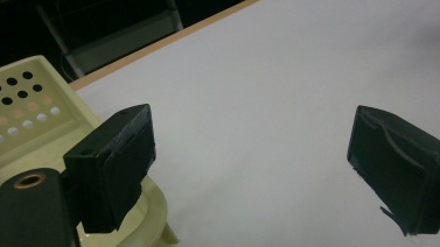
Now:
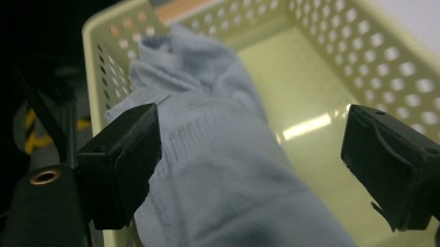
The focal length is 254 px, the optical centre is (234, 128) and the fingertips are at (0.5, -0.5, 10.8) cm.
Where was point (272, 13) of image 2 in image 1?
[58, 119]
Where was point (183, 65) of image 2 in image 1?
out of view
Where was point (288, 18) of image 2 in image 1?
[75, 121]
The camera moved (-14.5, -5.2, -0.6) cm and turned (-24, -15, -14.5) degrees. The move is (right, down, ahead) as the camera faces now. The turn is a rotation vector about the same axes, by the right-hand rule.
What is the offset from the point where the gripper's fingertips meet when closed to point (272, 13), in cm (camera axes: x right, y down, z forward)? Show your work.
Same point in image 1: (58, 119)
Lens distortion: small
Corrected for the turn = (58, 119) rotated by (24, 15, 14.5) degrees = (148, -24)
Parallax in x = 148 − 272 = -124 px
Pixels from centre = 148 − 234 = -86 px
Depth = (focal length × move right − pixels from centre × move ahead) / parallax = (254 × (-14.5) − (-86) × (-0.6)) / (-124) = (-3683 − 51.6) / (-124) = -3734.6 / (-124) = 30.1 cm
Right of the camera = (x − centre x) × depth / focal length = (272 − 234) × 30.1 / 254 = 4.5 cm
Down from the camera = (y − centre y) × depth / focal length = (13 − 128) × 30.1 / 254 = -13.6 cm
Offset = (right, down, depth) − fingertips = (4.5, -13.6, 30.1) − (0.5, -0.5, 10.8) = (4.0, -13.1, 19.3) cm
Is that point where the fingertips would close? no
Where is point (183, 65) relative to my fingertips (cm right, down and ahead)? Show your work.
Same point in image 1: out of view, so can't triangulate
Estimated depth ≈ 26.7 cm
Right of the camera = (x − centre x) × depth / focal length = (183 − 234) × 26.7 / 254 = -5.4 cm
Down from the camera = (y − centre y) × depth / focal length = (65 − 128) × 26.7 / 254 = -6.6 cm
Offset = (right, down, depth) − fingertips = (-5.4, -6.6, 26.7) − (0.5, -0.5, 10.8) = (-5.9, -6.1, 15.9) cm
Is that point where the fingertips would close? no
